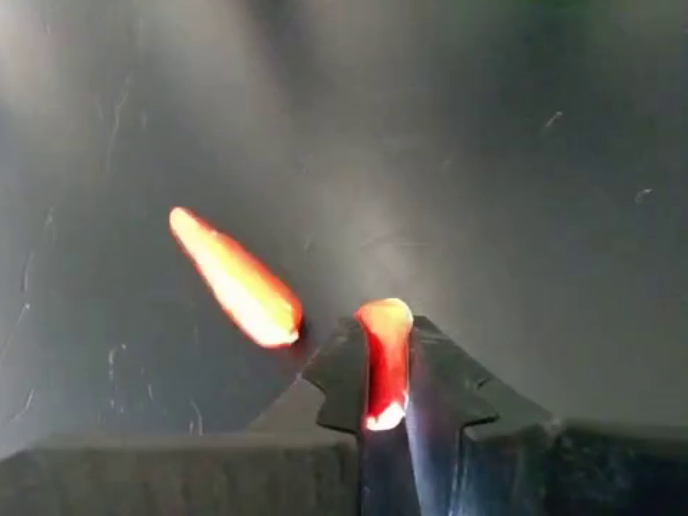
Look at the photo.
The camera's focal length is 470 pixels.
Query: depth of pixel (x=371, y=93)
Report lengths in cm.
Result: 15.6
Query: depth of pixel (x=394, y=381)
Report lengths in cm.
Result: 9.7
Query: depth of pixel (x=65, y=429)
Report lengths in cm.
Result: 12.5
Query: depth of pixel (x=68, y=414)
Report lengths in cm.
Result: 12.6
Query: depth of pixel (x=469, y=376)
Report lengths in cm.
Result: 7.5
